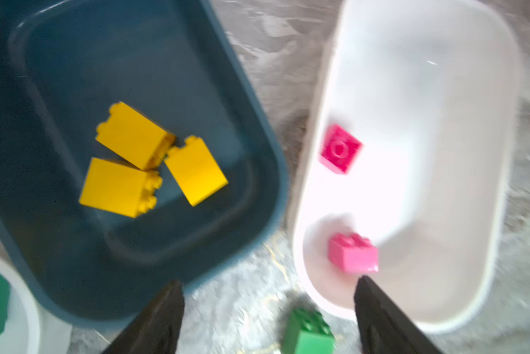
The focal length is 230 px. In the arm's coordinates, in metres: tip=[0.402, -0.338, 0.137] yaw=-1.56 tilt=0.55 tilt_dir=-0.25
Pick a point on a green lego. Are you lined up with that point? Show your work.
Green lego: at (309, 337)
Spot straight below the gripper: (251, 246)
Offset right in the image ≈ 0.051 m
Offset up in the image ≈ -0.082 m
Image right, in the arm's axes = (cos(yaw), sin(yaw)) = (cos(-1.56), sin(-1.56)) = (0.011, -1.000)
Image up, in the arm's axes = (-sin(yaw), cos(yaw)) = (1.000, 0.011)
Move = offset right · image right + offset up · image up = 0.051 · (0.011, -1.000) + (-0.082) · (1.000, 0.011) = (-0.081, -0.052) m
New position = tip + move = (0.402, -0.338) + (-0.081, -0.052) = (0.321, -0.390) m
Distance to move = √((-0.081)² + (-0.052)²) = 0.096 m
Lined up (within 0.02 m)? 0.096 ≥ 0.02, so no
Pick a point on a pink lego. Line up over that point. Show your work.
Pink lego: at (353, 254)
Spot straight below the gripper: (251, 246)
Offset right in the image ≈ 0.090 m
Offset up in the image ≈ -0.020 m
Image right, in the arm's axes = (cos(yaw), sin(yaw)) = (cos(-1.56), sin(-1.56)) = (0.011, -1.000)
Image up, in the arm's axes = (-sin(yaw), cos(yaw)) = (1.000, 0.011)
Move = offset right · image right + offset up · image up = 0.090 · (0.011, -1.000) + (-0.020) · (1.000, 0.011) = (-0.019, -0.090) m
New position = tip + move = (0.402, -0.338) + (-0.019, -0.090) = (0.383, -0.428) m
Distance to move = √((-0.019)² + (-0.090)²) = 0.092 m
Lined up before the move (within 0.02 m)? 0.092 ≥ 0.02, so no
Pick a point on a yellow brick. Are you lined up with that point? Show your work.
Yellow brick: at (129, 134)
Spot straight below the gripper: (251, 246)
Offset right in the image ≈ -0.086 m
Offset up in the image ≈ 0.072 m
Image right, in the arm's axes = (cos(yaw), sin(yaw)) = (cos(-1.56), sin(-1.56)) = (0.011, -1.000)
Image up, in the arm's axes = (-sin(yaw), cos(yaw)) = (1.000, 0.011)
Move = offset right · image right + offset up · image up = -0.086 · (0.011, -1.000) + 0.072 · (1.000, 0.011) = (0.071, 0.087) m
New position = tip + move = (0.402, -0.338) + (0.071, 0.087) = (0.473, -0.251) m
Distance to move = √(0.071² + 0.087²) = 0.112 m
Lined up (within 0.02 m)? 0.112 ≥ 0.02, so no
